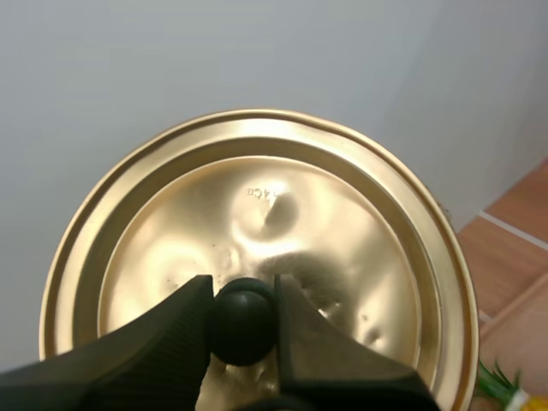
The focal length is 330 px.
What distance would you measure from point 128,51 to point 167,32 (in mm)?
33

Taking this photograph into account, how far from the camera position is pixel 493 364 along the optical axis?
0.451 metres

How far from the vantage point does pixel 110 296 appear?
0.476 ft

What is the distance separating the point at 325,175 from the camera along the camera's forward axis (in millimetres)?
144

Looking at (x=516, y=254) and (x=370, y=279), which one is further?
(x=516, y=254)

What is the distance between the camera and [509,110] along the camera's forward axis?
0.523 meters

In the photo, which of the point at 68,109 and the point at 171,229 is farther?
the point at 68,109

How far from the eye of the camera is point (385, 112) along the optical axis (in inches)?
15.68

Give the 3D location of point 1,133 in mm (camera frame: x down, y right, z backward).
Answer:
(-49, -195, -231)

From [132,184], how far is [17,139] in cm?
16.0

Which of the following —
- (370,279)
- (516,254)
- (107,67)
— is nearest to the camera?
(370,279)

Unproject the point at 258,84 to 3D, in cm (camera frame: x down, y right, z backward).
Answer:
(-10.9, -2.0, -30.5)

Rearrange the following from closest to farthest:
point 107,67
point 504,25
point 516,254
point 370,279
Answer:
1. point 370,279
2. point 107,67
3. point 504,25
4. point 516,254

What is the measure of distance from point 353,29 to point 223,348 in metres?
0.323

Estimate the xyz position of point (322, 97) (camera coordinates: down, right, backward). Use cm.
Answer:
(-11.0, 4.4, -34.6)

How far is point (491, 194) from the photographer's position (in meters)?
0.621

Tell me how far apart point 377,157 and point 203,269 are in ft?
0.284

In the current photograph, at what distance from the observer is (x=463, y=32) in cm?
39.9

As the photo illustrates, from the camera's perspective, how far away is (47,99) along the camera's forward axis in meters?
0.234

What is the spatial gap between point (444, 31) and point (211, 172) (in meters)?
0.375

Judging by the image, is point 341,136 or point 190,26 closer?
point 341,136

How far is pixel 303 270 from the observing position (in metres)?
0.139

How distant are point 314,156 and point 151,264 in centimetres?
8.5
